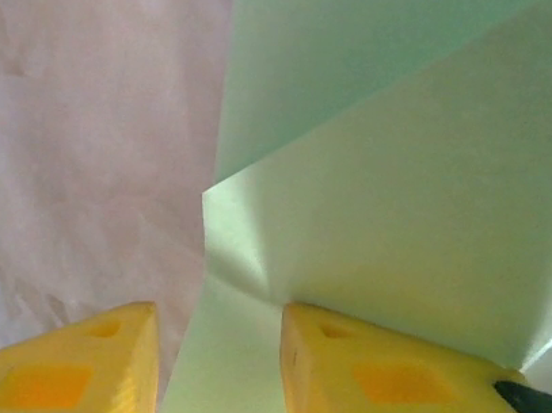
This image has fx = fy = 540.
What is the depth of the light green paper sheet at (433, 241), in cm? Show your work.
Actual size: about 3.9 cm
Endpoints: (356, 105), (502, 362)
Size in the image = sqrt((502 - 356)^2 + (362 - 105)^2) = 296 px
Distance = focal length * actual size / size in the image = 540 * 3.9 / 296 = 7.1 cm
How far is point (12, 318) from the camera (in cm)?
17.9
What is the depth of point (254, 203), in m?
0.090
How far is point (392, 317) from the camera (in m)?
0.078
